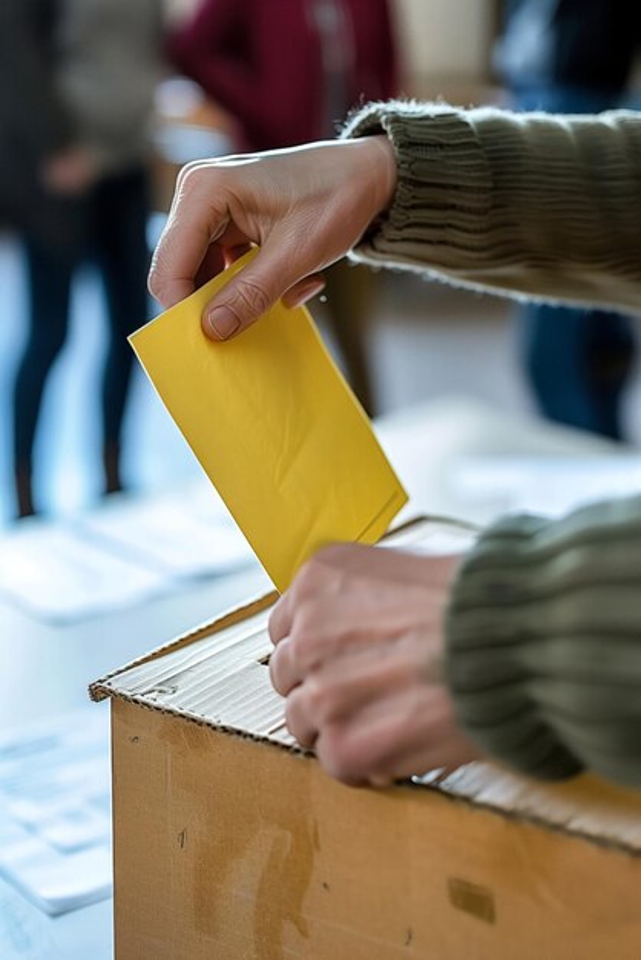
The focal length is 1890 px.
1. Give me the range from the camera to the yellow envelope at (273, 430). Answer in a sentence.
The yellow envelope at (273, 430) lies at roughly 991 mm from the camera.
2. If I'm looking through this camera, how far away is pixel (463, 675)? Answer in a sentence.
Pixel (463, 675) is at a depth of 836 mm.
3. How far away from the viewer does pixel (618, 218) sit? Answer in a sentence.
The camera sees pixel (618, 218) at a depth of 1256 mm.
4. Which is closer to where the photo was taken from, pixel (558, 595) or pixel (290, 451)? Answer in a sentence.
Between pixel (558, 595) and pixel (290, 451), the one more in the foreground is pixel (558, 595).
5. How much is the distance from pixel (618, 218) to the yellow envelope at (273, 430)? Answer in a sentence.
The direct distance between pixel (618, 218) and the yellow envelope at (273, 430) works out to 376 mm.
